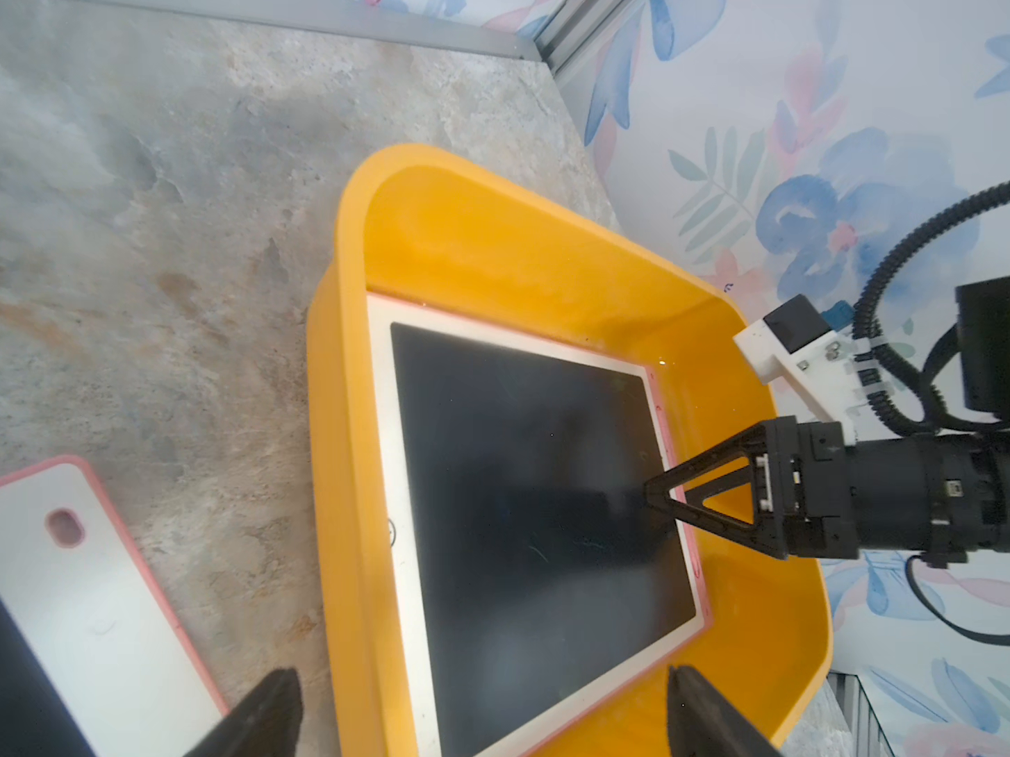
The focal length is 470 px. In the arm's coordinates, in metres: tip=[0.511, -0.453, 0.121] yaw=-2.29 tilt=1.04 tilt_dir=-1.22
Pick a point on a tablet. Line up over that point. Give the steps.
Tablet: pixel (548, 580)
Going straight down, the gripper lands at: (312, 662)
Gap right in the image ~ 0.120 m
Gap up in the image ~ 0.032 m
Image right, in the arm's axes = (cos(yaw), sin(yaw)) = (cos(-2.29), sin(-2.29)) = (-0.659, -0.752)
Image up, in the arm's axes = (-sin(yaw), cos(yaw)) = (0.752, -0.659)
Move = gap right * image right + gap up * image up = 0.120 * (-0.659, -0.752) + 0.032 * (0.752, -0.659) = (-0.055, -0.111) m
New position = tip + move = (0.511, -0.453) + (-0.055, -0.111) = (0.456, -0.564) m
Length of the move = sqrt((-0.055)**2 + (-0.111)**2) = 0.124 m
Lined up before the move (within 0.02 m)? 0.124 >= 0.02, so no
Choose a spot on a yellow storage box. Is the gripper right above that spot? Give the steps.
Yellow storage box: pixel (451, 242)
Going straight down, the gripper lands at: (312, 662)
Gap right in the image ~ 0.023 m
Gap up in the image ~ 0.157 m
Image right, in the arm's axes = (cos(yaw), sin(yaw)) = (cos(-2.29), sin(-2.29)) = (-0.659, -0.752)
Image up, in the arm's axes = (-sin(yaw), cos(yaw)) = (0.752, -0.659)
Move = gap right * image right + gap up * image up = 0.023 * (-0.659, -0.752) + 0.157 * (0.752, -0.659) = (0.103, -0.121) m
New position = tip + move = (0.511, -0.453) + (0.103, -0.121) = (0.614, -0.574) m
Length of the move = sqrt(0.103**2 + (-0.121)**2) = 0.159 m
Lined up (within 0.02 m)? 0.159 >= 0.02, so no
